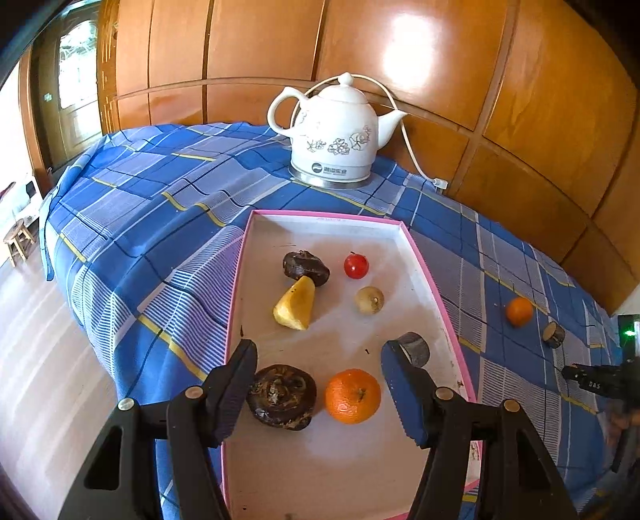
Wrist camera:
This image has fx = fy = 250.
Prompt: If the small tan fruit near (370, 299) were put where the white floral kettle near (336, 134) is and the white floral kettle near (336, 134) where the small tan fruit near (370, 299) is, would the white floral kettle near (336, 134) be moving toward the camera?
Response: Yes

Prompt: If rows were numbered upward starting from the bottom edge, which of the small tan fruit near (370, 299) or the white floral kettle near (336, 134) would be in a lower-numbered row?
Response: The small tan fruit

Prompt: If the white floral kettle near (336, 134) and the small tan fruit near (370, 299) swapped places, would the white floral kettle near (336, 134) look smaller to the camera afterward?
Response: No

